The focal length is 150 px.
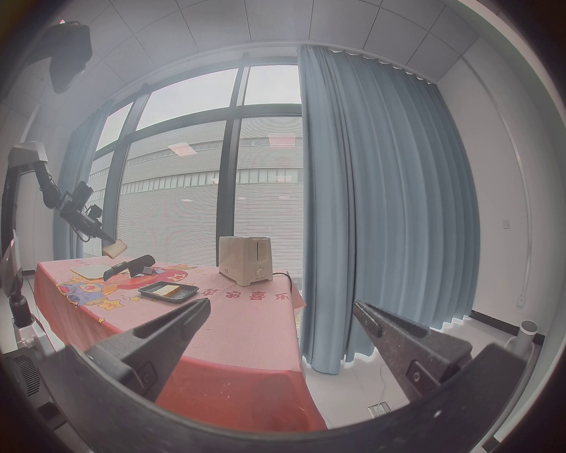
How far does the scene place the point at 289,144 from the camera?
1.114 meters

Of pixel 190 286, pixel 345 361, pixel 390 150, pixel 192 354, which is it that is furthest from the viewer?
pixel 390 150

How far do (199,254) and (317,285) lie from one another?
0.884 metres

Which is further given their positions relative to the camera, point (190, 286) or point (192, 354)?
point (190, 286)

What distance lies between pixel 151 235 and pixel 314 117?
162.0 centimetres

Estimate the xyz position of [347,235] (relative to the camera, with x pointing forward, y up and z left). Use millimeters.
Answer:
(835, -60, -366)

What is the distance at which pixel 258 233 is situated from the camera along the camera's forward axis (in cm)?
108.9

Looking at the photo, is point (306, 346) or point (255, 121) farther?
point (255, 121)

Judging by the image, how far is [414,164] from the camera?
0.921 m

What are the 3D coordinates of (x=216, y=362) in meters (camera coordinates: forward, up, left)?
(0.163, -0.192, 0.092)

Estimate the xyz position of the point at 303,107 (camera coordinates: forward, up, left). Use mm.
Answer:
(960, 851, -153)

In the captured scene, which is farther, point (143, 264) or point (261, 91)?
point (261, 91)

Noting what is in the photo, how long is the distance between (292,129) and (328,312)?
1.321 metres

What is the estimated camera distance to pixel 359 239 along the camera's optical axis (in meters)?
0.894

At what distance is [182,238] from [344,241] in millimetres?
1178

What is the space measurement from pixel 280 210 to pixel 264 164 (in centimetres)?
36.8

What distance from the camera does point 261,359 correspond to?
18.0 cm

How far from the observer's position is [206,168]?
3.702ft

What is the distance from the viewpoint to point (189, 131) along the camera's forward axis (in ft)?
3.792

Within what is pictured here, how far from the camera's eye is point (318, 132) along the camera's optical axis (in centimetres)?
90.6

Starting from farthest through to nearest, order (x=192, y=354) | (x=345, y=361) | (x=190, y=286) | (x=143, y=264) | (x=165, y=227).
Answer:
(x=165, y=227), (x=345, y=361), (x=143, y=264), (x=190, y=286), (x=192, y=354)

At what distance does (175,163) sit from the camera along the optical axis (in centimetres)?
114.3

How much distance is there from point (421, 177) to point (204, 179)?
1.682 metres
